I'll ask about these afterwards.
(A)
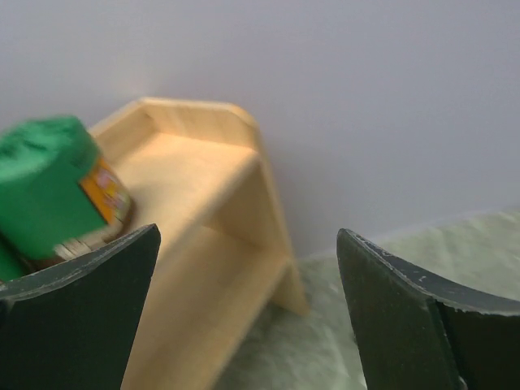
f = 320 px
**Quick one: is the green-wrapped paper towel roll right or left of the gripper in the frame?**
left

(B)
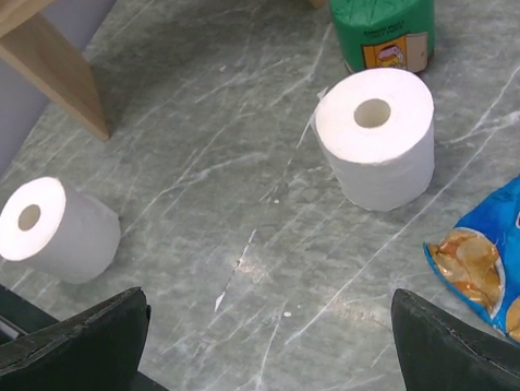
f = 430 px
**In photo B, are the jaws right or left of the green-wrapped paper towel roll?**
left

